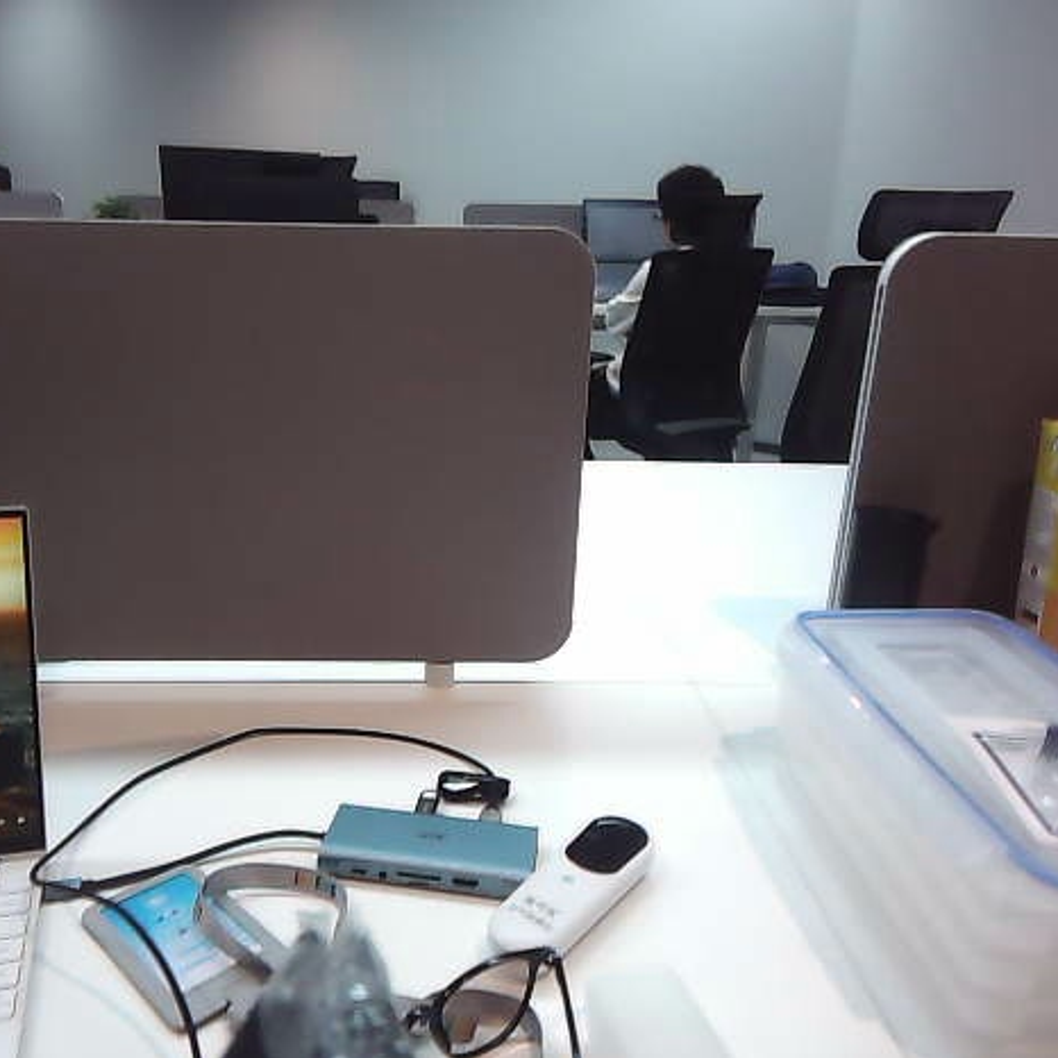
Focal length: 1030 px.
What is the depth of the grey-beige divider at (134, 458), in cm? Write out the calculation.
Actual size ≈ 31.5 cm
Endpoints: (132, 660), (137, 224)
Size in the image = √((137 - 132)² + (660 - 224)²) = 436 px
Distance from the camera = focal length × actual size / size in the image = 1030 × 31.5 / 436 = 74.4 cm
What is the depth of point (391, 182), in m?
4.543
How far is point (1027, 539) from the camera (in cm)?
71.7
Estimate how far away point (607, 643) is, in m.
0.883
